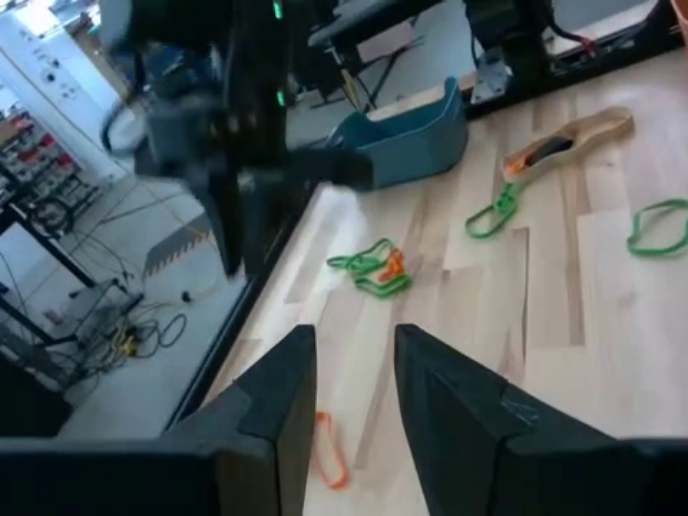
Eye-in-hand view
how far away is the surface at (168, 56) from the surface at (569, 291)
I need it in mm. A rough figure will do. Around 362 mm.
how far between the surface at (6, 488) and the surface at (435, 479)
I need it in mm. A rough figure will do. About 67 mm, straight-line.
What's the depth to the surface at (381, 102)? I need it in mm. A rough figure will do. Estimated at 3423 mm.
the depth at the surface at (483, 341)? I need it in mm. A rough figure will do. That's 412 mm.
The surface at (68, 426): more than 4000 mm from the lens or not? No.
